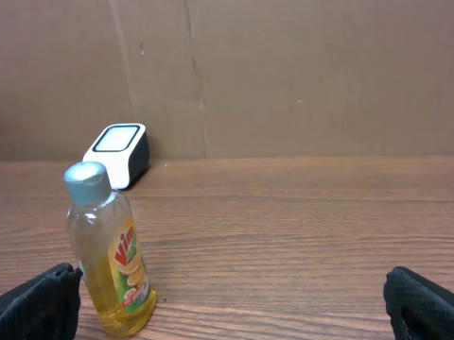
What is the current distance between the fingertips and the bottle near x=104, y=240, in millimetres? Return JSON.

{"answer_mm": 189}

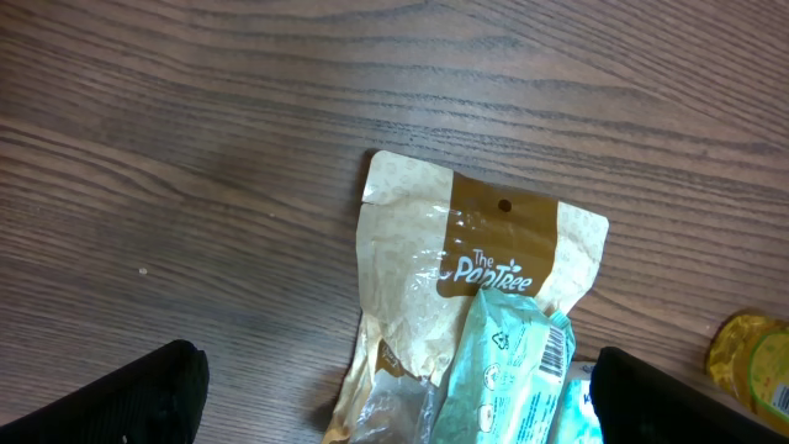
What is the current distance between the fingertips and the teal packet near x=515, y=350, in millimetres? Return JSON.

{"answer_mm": 126}

